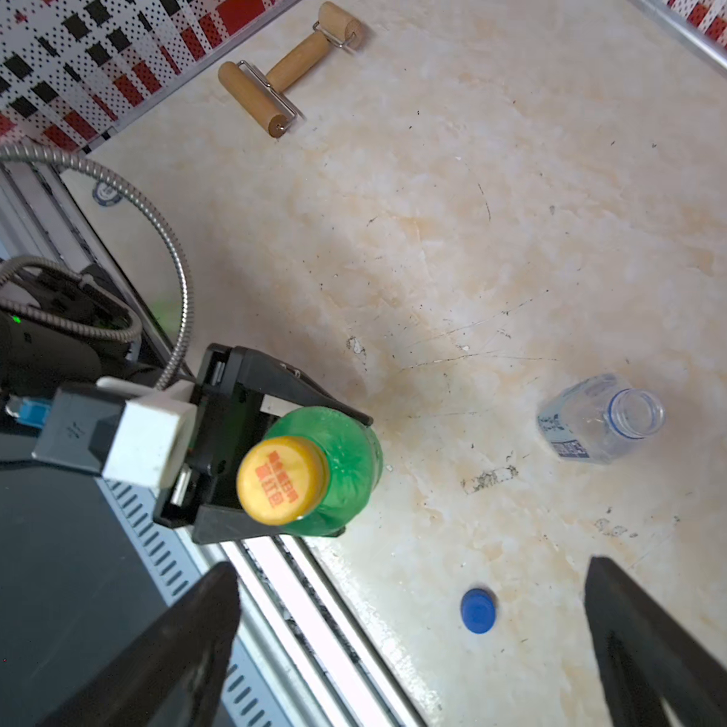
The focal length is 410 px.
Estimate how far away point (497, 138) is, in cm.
49.8
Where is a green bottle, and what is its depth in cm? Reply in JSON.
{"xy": [306, 478], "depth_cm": 16.7}
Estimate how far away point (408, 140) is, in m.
0.503
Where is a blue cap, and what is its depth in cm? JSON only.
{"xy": [476, 601], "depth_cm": 37.5}
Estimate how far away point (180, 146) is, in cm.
51.5
